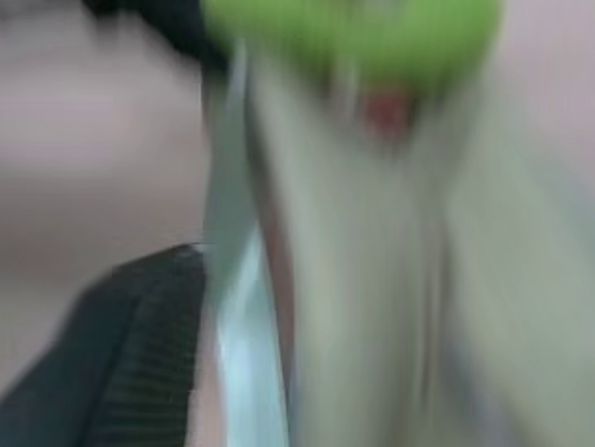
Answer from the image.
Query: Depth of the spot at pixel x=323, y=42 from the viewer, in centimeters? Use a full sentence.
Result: The range from the camera to the spot at pixel x=323, y=42 is 18.5 centimeters.
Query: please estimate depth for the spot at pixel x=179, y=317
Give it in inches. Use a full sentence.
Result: In this image, the depth of the spot at pixel x=179, y=317 is roughly 3.6 inches.
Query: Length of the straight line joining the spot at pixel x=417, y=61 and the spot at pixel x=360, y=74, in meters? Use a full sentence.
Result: A string stretched from the spot at pixel x=417, y=61 to the spot at pixel x=360, y=74 would measure 0.014 meters.
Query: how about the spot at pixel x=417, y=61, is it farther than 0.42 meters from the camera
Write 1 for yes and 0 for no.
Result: 0
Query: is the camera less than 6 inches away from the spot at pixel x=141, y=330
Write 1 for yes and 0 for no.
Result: 1
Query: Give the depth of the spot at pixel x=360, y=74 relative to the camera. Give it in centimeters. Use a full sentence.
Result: The camera sees the spot at pixel x=360, y=74 at a depth of 18.5 centimeters.
